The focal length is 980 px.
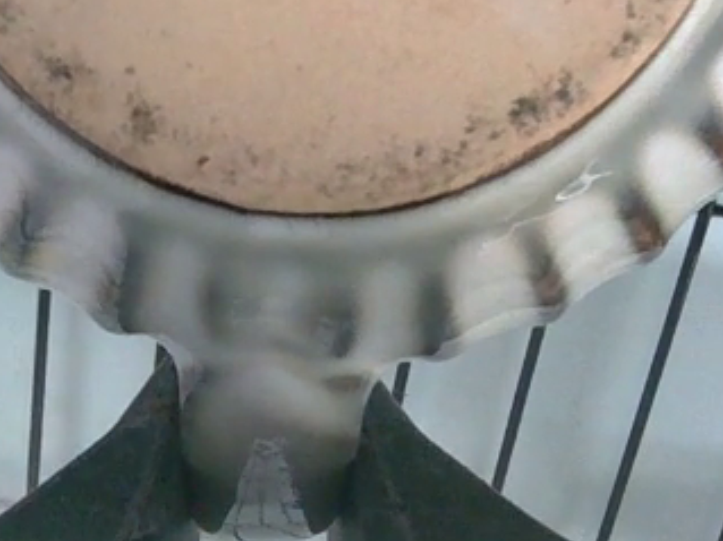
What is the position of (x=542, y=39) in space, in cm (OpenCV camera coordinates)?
(1.8, -2.3, 10.0)

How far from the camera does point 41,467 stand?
234 mm

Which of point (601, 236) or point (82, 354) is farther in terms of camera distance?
point (82, 354)

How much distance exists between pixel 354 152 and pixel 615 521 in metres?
0.168

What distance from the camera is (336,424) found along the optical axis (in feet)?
0.381

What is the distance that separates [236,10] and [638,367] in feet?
0.509

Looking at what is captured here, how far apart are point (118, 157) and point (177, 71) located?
1.1 centimetres

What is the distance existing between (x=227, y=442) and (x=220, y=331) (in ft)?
0.051

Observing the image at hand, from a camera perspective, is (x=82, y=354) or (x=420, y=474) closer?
(x=420, y=474)

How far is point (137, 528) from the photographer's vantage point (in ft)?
0.273

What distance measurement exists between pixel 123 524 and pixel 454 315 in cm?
4.3

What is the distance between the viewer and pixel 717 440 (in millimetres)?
235

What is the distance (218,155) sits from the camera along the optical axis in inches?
4.04

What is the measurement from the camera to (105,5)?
0.097 meters

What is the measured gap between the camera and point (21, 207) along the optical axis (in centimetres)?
10.2

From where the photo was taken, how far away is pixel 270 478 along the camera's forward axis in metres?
0.117

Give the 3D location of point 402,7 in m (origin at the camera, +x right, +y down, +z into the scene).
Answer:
(0.004, -0.026, 0.098)

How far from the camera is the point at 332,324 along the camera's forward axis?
0.109 m

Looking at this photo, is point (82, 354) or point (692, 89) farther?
point (82, 354)

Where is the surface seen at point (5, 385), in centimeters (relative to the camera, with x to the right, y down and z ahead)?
(-8.5, 2.8, 22.6)

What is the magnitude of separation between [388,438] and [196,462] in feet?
0.081
